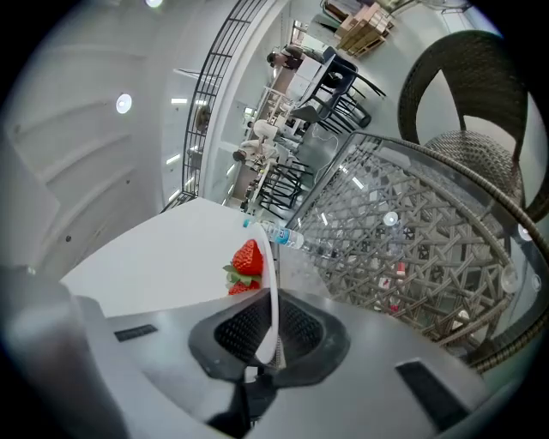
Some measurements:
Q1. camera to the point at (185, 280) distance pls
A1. ~1.4 m.

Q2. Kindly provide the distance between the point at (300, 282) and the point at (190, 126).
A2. ~4.8 m.

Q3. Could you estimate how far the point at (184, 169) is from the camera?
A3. ~3.9 m.

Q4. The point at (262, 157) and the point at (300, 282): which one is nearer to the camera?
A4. The point at (300, 282).

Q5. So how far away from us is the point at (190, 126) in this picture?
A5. ~3.0 m.

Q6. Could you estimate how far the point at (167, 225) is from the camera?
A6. ~1.8 m.

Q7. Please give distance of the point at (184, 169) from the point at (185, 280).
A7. ~4.1 m.

